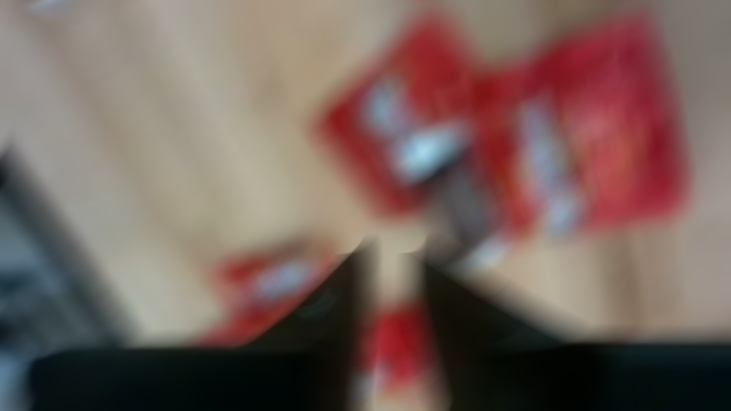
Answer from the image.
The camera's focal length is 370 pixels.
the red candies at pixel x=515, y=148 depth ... 15.8 cm
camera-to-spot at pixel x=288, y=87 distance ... 17.8 cm
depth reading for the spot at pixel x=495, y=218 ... 17.2 cm
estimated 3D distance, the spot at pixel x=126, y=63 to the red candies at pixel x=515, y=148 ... 19.8 cm
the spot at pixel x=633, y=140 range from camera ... 14.6 cm
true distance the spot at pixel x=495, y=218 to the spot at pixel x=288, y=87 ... 11.6 cm
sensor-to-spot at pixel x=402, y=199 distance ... 17.9 cm
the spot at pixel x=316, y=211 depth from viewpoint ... 20.0 cm
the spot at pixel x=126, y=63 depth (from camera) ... 19.2 cm
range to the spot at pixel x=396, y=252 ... 19.9 cm
